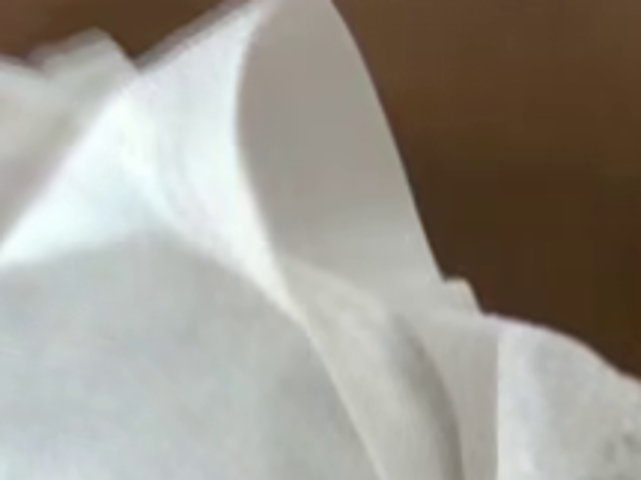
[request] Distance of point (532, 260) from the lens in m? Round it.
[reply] 0.25
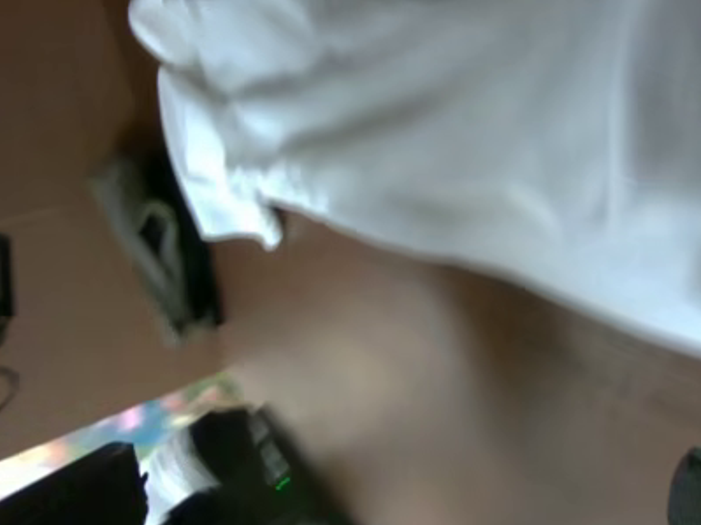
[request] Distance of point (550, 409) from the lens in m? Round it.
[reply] 0.23
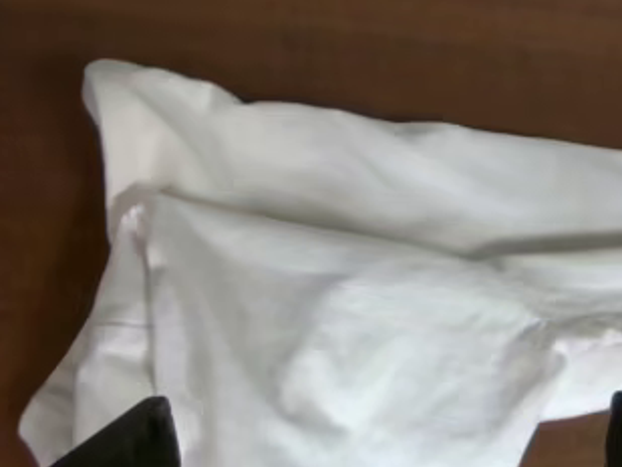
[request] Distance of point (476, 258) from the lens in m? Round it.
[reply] 0.33
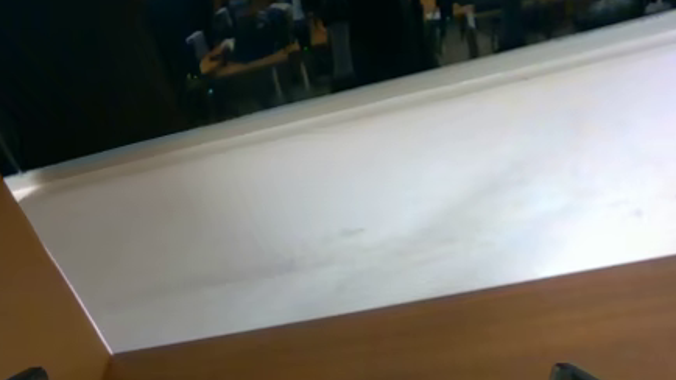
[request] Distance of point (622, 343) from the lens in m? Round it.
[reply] 0.74
